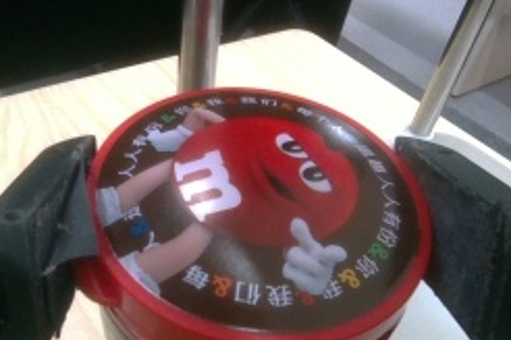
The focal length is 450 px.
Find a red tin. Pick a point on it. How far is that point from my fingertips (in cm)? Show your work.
Where the fingertips would meet: pixel (236, 159), depth ≈ 11.2 cm
Red tin: pixel (252, 278), depth ≈ 7.0 cm
Ahead = object depth − fingertip depth = 7.0 − 11.2 = -4.2 cm
Right of the fingertips ≈ -0.1 cm
Down from the fingertips ≈ 1.6 cm
Total distance = √(ahead² + right² + down²) = √((-4.2)² + (-0.1)² + 1.6²) = 4.5 cm
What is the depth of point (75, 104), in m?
0.38
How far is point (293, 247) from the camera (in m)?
0.07
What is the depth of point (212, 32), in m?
0.13
